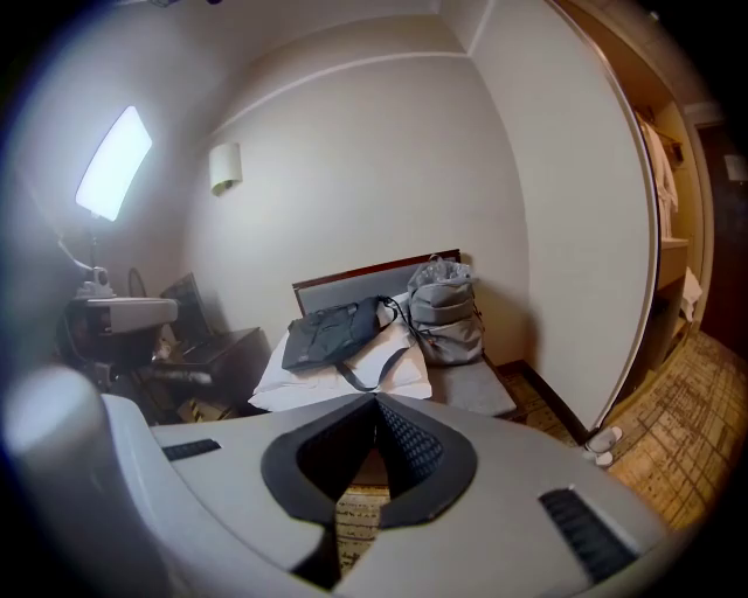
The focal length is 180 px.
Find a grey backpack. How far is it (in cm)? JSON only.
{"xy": [445, 322], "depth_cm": 61.5}
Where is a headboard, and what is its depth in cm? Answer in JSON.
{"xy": [388, 279], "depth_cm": 85.9}
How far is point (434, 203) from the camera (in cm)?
76.8
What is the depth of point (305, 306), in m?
0.952
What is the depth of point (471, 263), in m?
0.840
